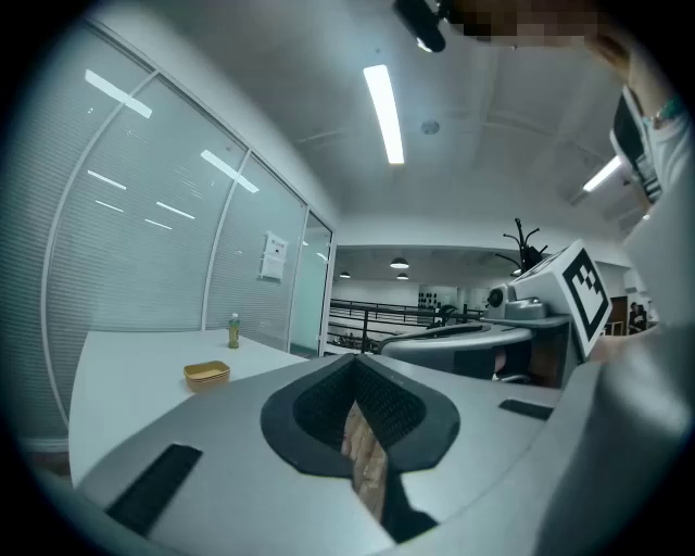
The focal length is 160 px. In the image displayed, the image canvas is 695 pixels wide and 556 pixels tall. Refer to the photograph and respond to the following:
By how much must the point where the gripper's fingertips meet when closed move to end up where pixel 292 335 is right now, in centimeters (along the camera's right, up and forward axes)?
(-78.9, -75.2, 199.3)

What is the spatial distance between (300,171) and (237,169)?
3.451 feet

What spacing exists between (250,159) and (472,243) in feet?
10.288

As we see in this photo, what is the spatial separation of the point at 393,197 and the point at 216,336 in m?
3.370

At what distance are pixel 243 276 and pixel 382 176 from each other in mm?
2952

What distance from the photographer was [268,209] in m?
1.588

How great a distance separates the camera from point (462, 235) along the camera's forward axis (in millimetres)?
2306

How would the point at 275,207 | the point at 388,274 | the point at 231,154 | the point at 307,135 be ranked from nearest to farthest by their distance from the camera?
the point at 231,154 → the point at 275,207 → the point at 307,135 → the point at 388,274

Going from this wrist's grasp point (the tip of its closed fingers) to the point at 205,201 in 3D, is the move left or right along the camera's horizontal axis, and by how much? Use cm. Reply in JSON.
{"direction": "left", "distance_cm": 110.6}

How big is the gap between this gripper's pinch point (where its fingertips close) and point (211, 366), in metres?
0.746

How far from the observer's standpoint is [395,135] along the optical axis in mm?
1423

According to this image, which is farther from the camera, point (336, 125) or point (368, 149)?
point (368, 149)

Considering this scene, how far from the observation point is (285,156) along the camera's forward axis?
1689 millimetres

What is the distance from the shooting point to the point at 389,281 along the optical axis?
4419 millimetres

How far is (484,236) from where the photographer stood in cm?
215.4

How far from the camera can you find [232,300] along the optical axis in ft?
4.085

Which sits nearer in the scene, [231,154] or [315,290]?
[231,154]

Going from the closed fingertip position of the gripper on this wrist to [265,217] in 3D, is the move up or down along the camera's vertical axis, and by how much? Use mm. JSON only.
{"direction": "up", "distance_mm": 672}

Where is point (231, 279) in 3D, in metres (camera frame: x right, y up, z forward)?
(-1.018, -0.029, 1.237)

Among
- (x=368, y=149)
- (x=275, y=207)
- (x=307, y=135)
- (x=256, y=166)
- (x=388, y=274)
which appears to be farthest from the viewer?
(x=388, y=274)

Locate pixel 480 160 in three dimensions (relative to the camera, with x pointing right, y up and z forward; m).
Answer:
(2.147, 1.913, 1.918)

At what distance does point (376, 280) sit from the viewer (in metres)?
4.551

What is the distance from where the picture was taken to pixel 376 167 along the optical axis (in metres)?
2.665

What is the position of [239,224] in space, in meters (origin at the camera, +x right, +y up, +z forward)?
(-0.992, 0.470, 1.276)

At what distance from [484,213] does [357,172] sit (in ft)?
7.924

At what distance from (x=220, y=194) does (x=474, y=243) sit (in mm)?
3226

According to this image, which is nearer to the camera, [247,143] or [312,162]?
[247,143]
